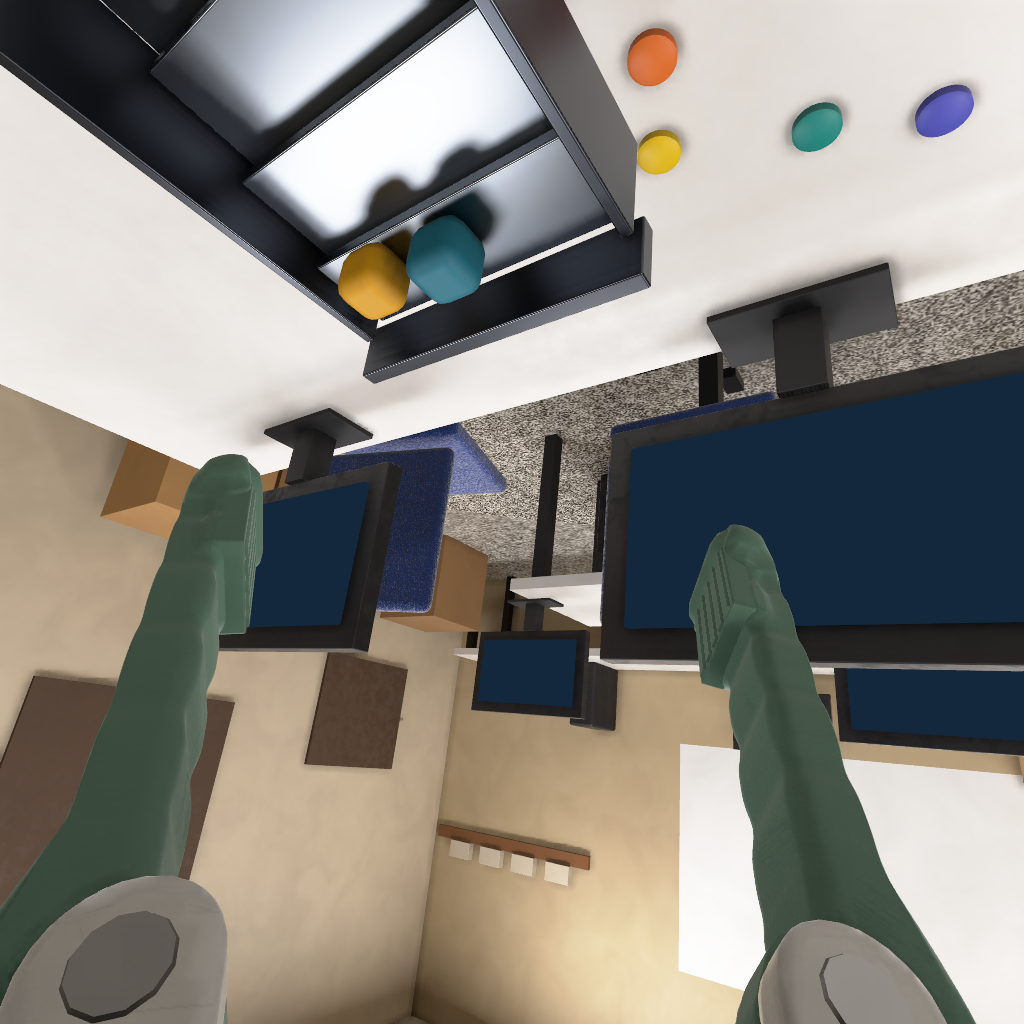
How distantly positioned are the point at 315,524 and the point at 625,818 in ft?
11.885

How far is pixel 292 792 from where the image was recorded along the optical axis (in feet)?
12.441

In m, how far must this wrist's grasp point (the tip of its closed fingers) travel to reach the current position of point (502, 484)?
2.004

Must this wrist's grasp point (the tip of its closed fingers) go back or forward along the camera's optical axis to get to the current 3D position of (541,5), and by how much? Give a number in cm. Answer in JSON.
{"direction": "forward", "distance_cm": 18.0}

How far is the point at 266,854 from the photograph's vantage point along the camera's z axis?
360.5cm

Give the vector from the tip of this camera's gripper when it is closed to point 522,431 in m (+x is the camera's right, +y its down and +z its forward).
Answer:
(0.054, -0.375, 2.602)

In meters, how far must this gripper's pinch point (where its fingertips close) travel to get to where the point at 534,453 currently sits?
2.813

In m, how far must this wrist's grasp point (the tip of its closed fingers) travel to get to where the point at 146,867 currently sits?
0.117

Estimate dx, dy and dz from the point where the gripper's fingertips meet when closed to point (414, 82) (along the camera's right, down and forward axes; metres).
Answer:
(-0.056, -0.285, 0.216)

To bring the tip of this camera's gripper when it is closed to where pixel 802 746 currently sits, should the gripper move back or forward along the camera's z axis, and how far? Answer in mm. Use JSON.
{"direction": "back", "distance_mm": 71}

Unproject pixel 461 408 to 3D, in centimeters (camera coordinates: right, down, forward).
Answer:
(-9.7, -19.8, 116.8)

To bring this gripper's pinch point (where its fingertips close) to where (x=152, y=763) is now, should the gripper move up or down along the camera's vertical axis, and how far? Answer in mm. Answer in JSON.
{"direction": "down", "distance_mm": 25}

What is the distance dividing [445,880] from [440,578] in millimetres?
2329

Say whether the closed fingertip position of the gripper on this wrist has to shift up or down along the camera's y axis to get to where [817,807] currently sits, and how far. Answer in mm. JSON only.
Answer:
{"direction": "down", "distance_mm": 37}

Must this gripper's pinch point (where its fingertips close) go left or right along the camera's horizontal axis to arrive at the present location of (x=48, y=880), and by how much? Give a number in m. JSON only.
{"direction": "left", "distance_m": 0.043}

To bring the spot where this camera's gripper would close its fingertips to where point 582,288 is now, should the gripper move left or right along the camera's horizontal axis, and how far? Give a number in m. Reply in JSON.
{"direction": "right", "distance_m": 0.059}

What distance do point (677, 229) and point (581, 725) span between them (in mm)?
3739

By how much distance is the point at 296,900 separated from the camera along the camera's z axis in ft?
12.220

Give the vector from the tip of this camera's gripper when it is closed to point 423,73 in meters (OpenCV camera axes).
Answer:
(-0.050, -0.287, 0.211)

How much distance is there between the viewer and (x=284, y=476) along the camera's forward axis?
10.734 feet
